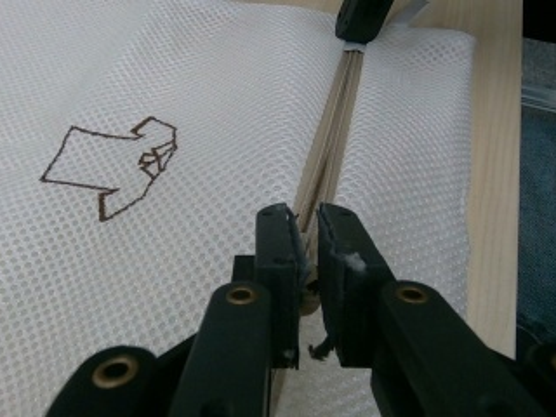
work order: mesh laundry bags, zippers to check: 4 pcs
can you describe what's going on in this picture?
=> a white mesh fabric item with a beige zipper-like strip and a brown stitched outline lies on a pale wooden surface. black gripper jaws reach in from the bottom, closing around the strip, and another black piece sits at its far end.
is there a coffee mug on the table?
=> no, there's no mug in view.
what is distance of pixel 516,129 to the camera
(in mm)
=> 212 mm
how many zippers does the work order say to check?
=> it says to check 4 pcs.
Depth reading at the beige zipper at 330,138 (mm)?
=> 197 mm
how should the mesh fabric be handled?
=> gently, without snagging it
